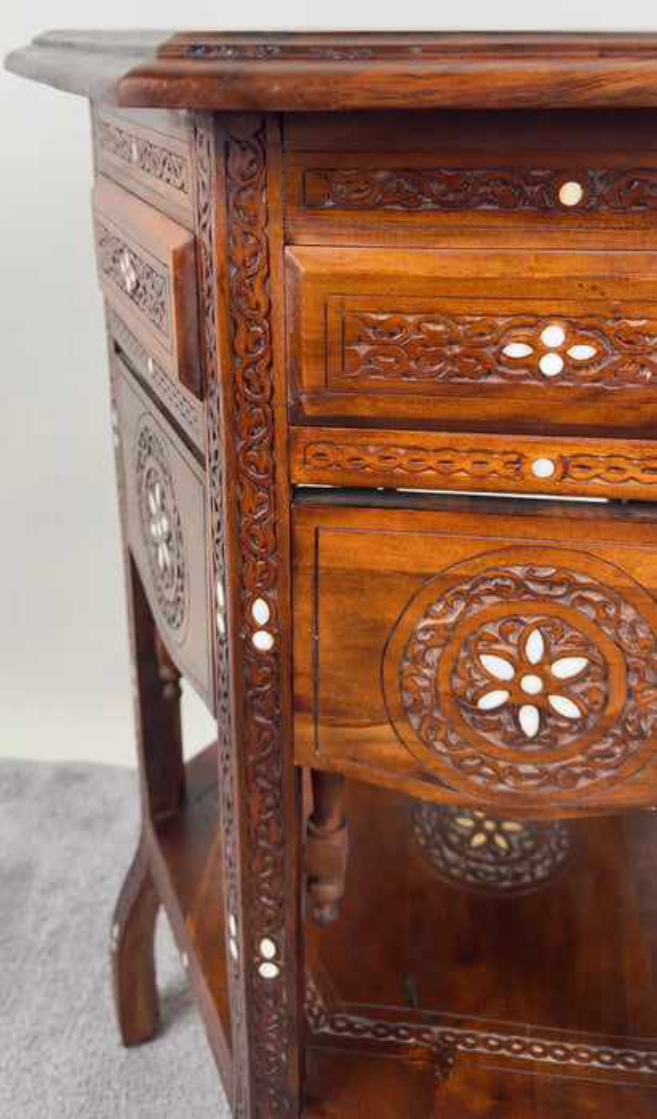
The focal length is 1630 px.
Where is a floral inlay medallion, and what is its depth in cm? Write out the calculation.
Position in the image: (160, 526)
Opposite edges: (146, 422), (176, 629)
Apparent size = sqrt((176 - 146)^2 + (629 - 422)^2) = 209 px
Actual size: about 12.3 cm
Distance = focal length * actual size / apparent size = 1630 * 12.3 / 209 = 95.9 cm
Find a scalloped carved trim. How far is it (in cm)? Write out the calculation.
Position in the image: (258, 605)
Opposite edges: (250, 117), (274, 1116)
Apparent size = sqrt((274 - 250)^2 + (1116 - 117)^2) = 999 px
Actual size: about 49.5 cm
Distance = focal length * actual size / apparent size = 1630 * 49.5 / 999 = 80.8 cm
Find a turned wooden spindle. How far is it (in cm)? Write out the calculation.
Position in the image: (326, 846)
Opposite edges: (325, 923), (326, 774)
Apparent size = sqrt((326 - 325)^2 + (923 - 774)^2) = 149 px
Actual size: about 8.3 cm
Distance = focal length * actual size / apparent size = 1630 * 8.3 / 149 = 90.8 cm
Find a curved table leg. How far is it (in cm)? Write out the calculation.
Position in the image: (136, 951)
Opposite edges: (135, 1044), (143, 835)
Apparent size = sqrt((143 - 135)^2 + (1044 - 835)^2) = 209 px
Actual size: about 15.4 cm
Distance = focal length * actual size / apparent size = 1630 * 15.4 / 209 = 120.1 cm
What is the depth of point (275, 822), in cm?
86.3
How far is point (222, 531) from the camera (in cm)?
80.7
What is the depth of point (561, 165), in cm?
72.3
